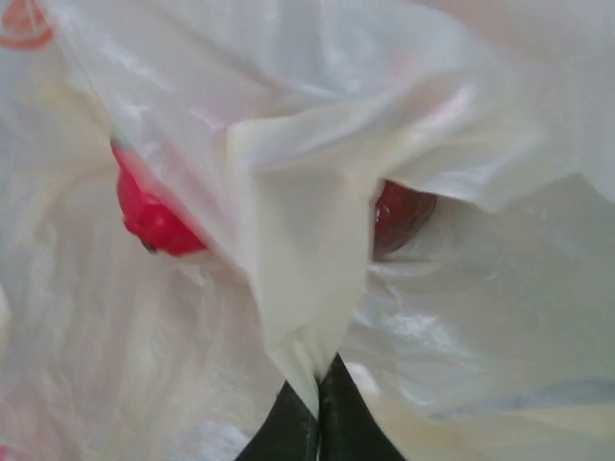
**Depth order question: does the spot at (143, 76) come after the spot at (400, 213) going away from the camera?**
Yes.

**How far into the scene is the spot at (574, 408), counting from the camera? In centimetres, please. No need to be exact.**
16

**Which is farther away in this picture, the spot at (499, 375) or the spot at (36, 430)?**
spot at (36, 430)

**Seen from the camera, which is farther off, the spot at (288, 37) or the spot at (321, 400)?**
spot at (288, 37)

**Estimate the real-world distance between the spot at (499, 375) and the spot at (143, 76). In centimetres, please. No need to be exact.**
26

